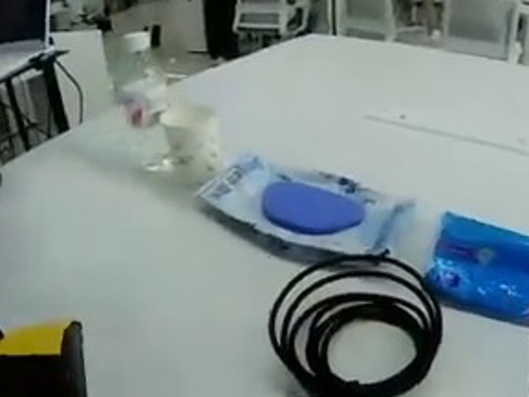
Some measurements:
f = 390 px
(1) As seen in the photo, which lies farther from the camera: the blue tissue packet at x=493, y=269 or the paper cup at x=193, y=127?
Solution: Farther: the paper cup
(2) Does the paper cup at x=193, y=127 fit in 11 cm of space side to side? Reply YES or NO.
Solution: YES
